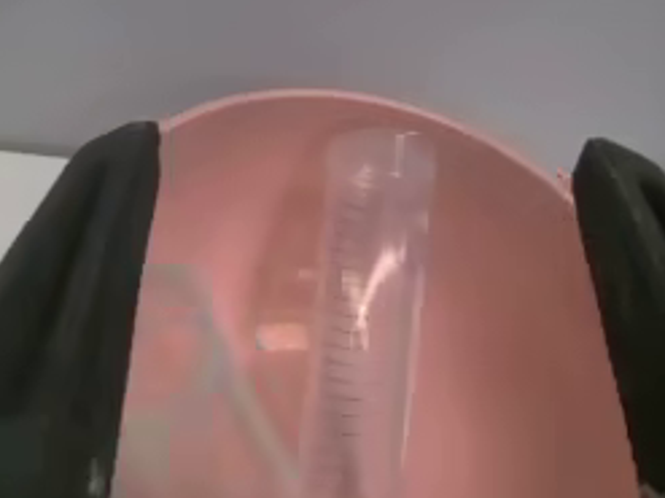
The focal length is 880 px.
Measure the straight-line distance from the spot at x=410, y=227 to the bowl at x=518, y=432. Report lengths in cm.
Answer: 6.2 cm
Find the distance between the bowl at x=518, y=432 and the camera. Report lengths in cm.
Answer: 23.8 cm
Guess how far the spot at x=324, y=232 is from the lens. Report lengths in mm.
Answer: 251 mm
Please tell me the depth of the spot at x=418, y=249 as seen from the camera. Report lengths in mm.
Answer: 250 mm
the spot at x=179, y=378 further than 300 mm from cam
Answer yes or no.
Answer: no
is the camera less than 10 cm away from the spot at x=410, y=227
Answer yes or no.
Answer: no
